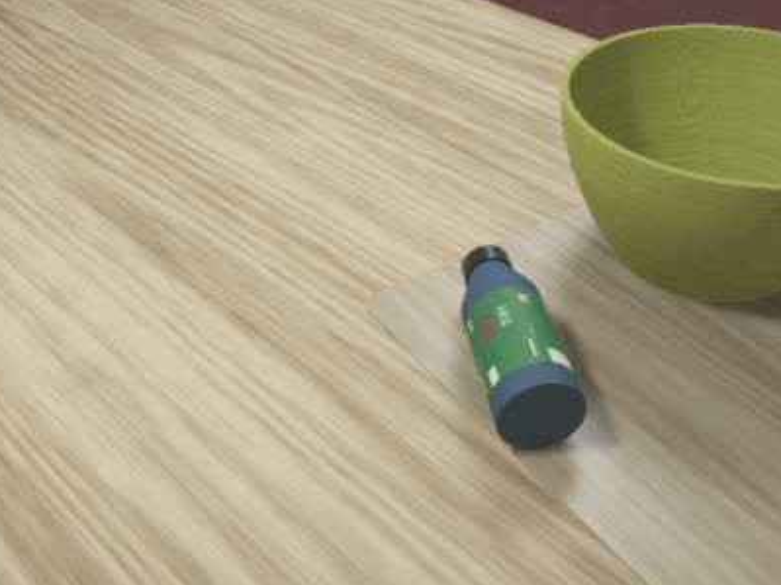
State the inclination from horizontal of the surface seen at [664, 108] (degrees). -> 68
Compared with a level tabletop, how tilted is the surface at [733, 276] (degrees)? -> 63
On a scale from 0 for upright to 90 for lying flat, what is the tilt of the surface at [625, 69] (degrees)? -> 12
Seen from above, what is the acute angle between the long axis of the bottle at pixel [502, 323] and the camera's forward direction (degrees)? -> 6
